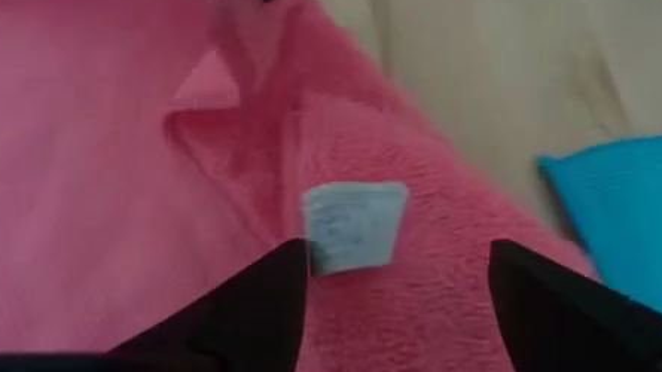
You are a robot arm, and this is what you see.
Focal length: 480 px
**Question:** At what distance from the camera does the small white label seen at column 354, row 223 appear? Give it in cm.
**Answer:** 11.8 centimetres from the camera.

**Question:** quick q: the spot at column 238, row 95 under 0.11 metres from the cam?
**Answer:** No

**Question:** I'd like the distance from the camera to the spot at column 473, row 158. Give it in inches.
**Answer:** 6.3 inches or so.

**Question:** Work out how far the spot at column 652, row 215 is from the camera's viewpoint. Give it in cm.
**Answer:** Roughly 14.9 centimetres.

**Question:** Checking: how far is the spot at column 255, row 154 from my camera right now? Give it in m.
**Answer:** It's 0.156 metres away.

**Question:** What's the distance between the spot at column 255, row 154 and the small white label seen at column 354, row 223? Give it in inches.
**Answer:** About 2.0 inches apart.

